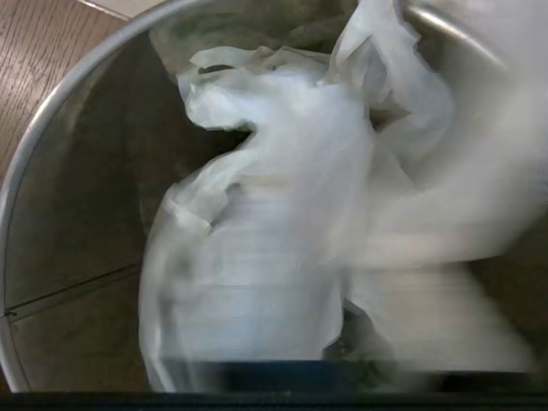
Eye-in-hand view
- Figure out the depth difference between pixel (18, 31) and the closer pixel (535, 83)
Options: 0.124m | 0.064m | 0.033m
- 0.124m
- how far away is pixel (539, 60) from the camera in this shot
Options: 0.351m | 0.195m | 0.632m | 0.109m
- 0.351m
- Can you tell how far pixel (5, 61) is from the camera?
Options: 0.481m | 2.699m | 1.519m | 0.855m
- 0.481m
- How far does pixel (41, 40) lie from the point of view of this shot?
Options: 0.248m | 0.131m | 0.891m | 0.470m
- 0.470m
